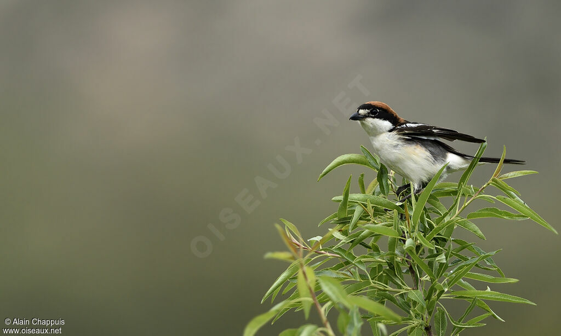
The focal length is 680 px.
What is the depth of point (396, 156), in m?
0.808
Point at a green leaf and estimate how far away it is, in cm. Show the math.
Position in the image: (492, 296)
Endpoints: (450, 291), (534, 304)
Apparent size = sqrt((534 - 450)**2 + (304 - 291)**2) = 85 px
True size ~ 8.5 cm
Depth = focal length * true size / apparent size = 680 * 8.5 / 85 = 68.0 cm
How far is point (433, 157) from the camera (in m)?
0.819
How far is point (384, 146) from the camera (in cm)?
82.2
